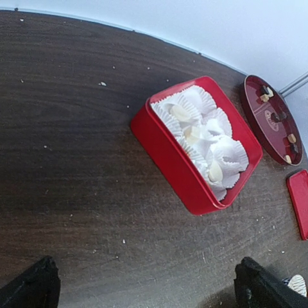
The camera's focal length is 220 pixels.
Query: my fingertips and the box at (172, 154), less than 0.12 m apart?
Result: Nope.
